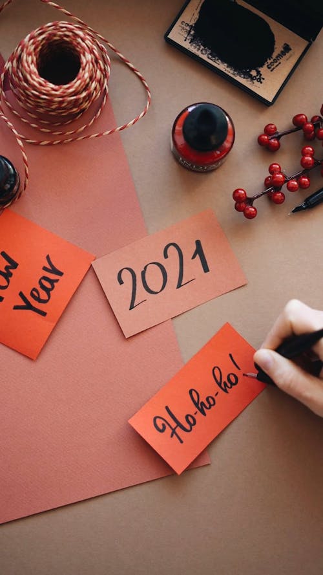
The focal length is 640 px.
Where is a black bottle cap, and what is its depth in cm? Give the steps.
Location: (205, 127)
Opposite edges: (197, 149), (214, 104)
Span in pixels = sqrt((214 - 197)**2 + (149 - 104)**2) = 48 px
Real span ~ 2.9 cm
Distance from the camera = focal length * real span / span in pixels = 640 * 2.9 / 48 = 38.7 cm
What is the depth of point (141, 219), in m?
0.43
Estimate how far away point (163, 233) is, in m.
0.43
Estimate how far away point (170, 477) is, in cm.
42.7
